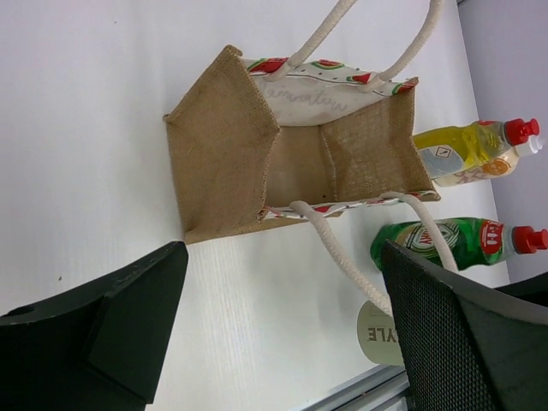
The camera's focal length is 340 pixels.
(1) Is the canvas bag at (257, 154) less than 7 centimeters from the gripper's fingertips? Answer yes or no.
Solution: No
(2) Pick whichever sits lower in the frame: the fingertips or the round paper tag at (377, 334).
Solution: The round paper tag at (377, 334)
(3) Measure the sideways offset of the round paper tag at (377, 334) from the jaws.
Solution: 0.101 meters right
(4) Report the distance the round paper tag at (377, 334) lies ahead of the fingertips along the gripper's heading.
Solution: 0.040 meters
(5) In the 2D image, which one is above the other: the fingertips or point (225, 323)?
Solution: The fingertips
